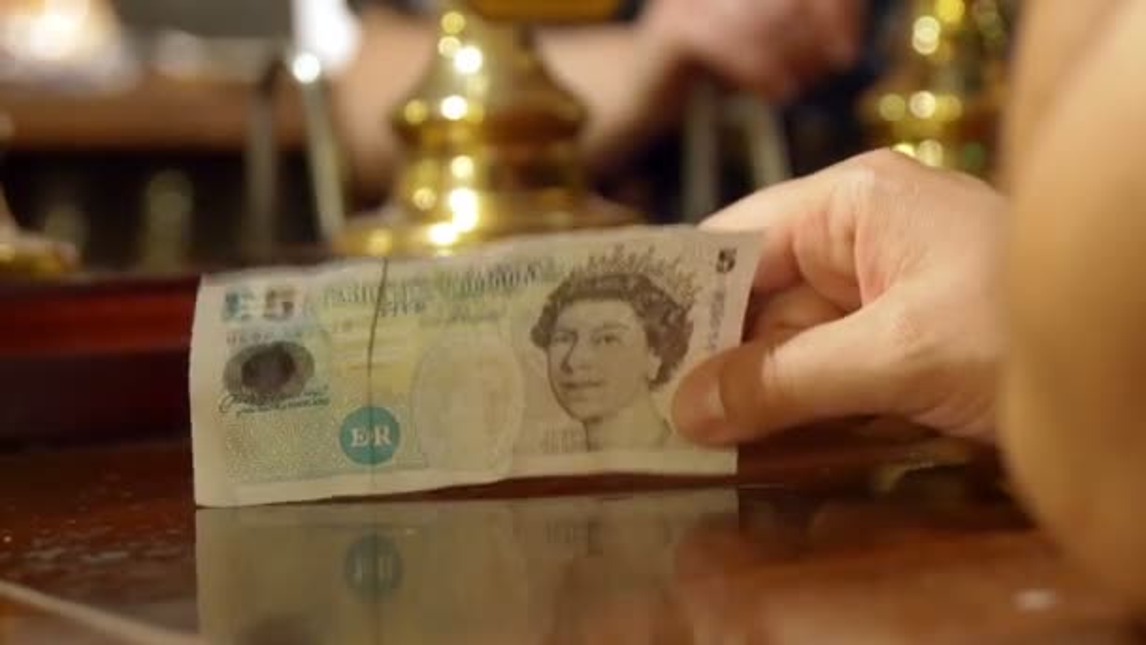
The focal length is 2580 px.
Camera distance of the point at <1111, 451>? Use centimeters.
About 42.4 centimetres from the camera.

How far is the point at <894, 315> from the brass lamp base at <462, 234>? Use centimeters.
The distance is about 24.9 centimetres.

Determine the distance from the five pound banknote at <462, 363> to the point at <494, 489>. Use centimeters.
About 3.2 centimetres apart.

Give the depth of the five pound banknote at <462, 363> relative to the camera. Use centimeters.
Somewhere near 61.8 centimetres.

